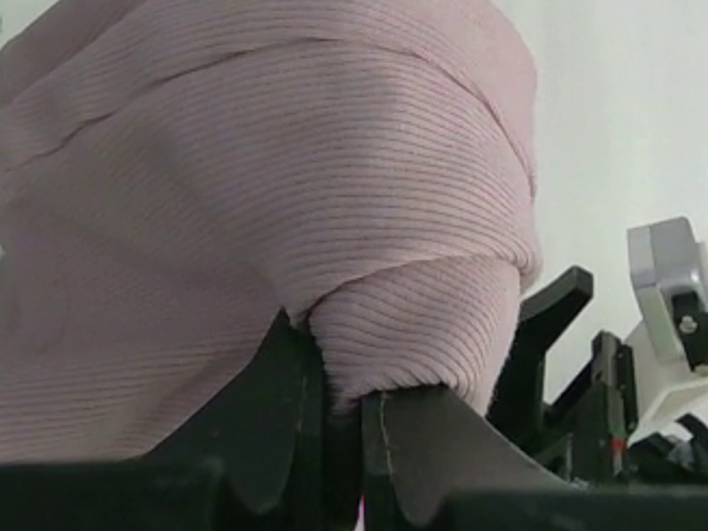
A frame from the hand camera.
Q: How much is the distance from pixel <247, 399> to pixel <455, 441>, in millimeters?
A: Taking depth into account, pixel <247, 399> and pixel <455, 441> are 24 millimeters apart.
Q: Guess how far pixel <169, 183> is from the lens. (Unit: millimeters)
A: Looking through the camera, pixel <169, 183> is about 136 millimeters away.
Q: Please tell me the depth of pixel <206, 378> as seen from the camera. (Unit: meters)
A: Pixel <206, 378> sits 0.135 meters from the camera.
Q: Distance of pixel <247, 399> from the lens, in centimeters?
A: Looking through the camera, pixel <247, 399> is about 9.5 centimeters away.
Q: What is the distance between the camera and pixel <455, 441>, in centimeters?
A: Pixel <455, 441> is at a depth of 8.4 centimeters.
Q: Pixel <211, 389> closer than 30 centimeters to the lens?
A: Yep.
